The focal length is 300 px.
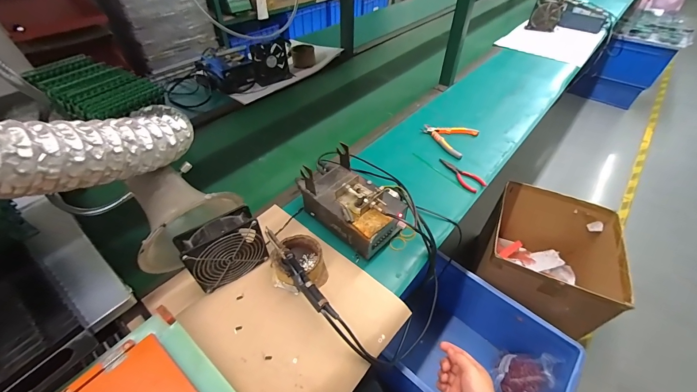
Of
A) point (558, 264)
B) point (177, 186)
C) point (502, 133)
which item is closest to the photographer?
point (177, 186)

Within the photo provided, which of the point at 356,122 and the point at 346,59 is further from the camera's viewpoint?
the point at 346,59

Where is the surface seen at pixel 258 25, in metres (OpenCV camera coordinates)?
(-0.748, -1.413, 2.481)

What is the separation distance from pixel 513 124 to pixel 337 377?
2.735 ft

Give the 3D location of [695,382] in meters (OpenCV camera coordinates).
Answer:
(1.226, 0.660, 1.057)

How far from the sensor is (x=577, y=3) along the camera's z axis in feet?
4.69

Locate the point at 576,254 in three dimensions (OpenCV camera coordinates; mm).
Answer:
(960, 247, 1257)

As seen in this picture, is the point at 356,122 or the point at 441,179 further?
the point at 356,122

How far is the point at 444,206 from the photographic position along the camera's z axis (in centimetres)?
66.5

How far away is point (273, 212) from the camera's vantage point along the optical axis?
2.048 ft

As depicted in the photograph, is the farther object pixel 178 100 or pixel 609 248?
pixel 609 248

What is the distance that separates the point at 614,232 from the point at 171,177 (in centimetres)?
144.2

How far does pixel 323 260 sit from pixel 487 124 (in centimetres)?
65.8

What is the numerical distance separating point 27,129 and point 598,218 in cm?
158.5

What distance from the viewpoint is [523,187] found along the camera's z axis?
1.28 metres

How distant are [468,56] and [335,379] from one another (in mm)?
1228

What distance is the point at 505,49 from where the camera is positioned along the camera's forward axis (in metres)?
1.27

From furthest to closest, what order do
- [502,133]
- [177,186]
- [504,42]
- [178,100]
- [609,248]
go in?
[504,42], [609,248], [178,100], [502,133], [177,186]

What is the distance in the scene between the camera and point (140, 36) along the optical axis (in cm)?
192.1

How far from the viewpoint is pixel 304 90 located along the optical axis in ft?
3.60

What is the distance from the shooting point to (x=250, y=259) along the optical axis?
0.52 m

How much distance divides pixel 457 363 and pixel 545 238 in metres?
1.04

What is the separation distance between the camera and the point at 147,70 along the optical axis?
204.6cm
